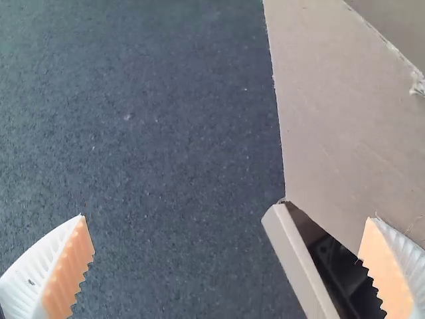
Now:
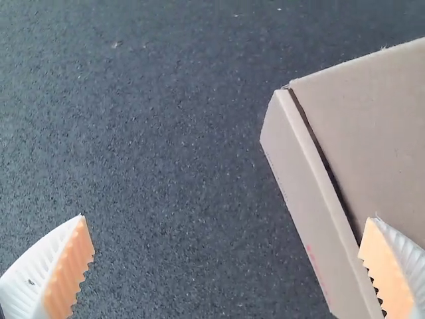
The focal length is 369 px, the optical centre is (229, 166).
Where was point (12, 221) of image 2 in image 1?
hidden
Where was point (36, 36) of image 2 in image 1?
[48, 98]
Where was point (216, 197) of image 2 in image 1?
[225, 269]
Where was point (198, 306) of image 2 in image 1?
out of view
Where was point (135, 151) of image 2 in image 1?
[150, 224]
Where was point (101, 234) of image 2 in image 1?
[121, 298]
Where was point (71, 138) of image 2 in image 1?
[89, 208]
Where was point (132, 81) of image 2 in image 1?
[146, 156]
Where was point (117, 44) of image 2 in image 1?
[130, 116]
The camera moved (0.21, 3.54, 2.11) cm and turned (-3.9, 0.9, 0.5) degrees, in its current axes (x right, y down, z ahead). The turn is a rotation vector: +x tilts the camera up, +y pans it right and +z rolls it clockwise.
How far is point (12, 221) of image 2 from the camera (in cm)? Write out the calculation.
Same point in image 1: hidden, so can't triangulate
Depth by eye ≈ 22.6 cm
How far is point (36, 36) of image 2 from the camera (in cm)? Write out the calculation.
Same point in image 1: (48, 98)
Lens distortion: too large to triangulate
Depth by eye ≈ 25.7 cm
